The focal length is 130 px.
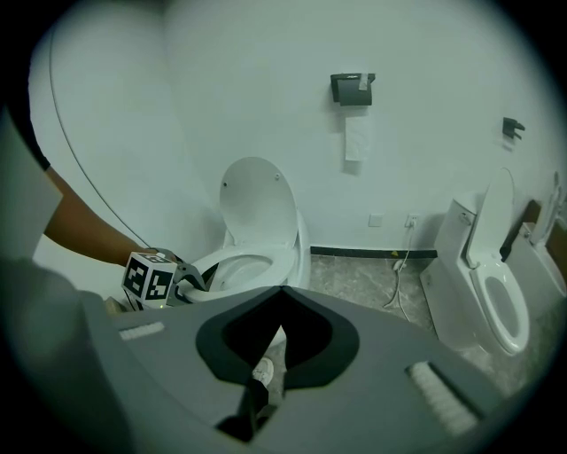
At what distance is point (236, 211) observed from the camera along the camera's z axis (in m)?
0.610

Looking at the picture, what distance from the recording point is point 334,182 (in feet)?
2.290

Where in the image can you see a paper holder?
(352,86)

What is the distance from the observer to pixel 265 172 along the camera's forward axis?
1.621 feet

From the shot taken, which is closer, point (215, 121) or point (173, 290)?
point (173, 290)

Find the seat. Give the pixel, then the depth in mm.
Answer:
[267,254], 589 mm

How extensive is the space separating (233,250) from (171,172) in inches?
29.39

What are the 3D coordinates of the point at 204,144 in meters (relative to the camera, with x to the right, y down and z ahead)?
(-0.559, -0.562, 0.788)

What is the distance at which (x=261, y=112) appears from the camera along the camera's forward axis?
0.584 metres

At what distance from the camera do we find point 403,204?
24.28 inches

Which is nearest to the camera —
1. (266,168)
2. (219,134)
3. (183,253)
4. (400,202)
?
(266,168)

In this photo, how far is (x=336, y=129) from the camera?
0.539 m

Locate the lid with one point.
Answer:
(257, 205)

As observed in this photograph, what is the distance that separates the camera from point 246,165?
0.503 m

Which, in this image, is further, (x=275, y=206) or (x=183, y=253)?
(x=183, y=253)

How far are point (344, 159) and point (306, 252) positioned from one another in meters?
0.501

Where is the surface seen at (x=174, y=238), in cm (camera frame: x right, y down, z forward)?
(-79.7, 11.3, 82.0)

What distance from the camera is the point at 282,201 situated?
1.710 ft

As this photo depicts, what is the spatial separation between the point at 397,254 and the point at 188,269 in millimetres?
1208

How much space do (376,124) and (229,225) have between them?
2.812 feet
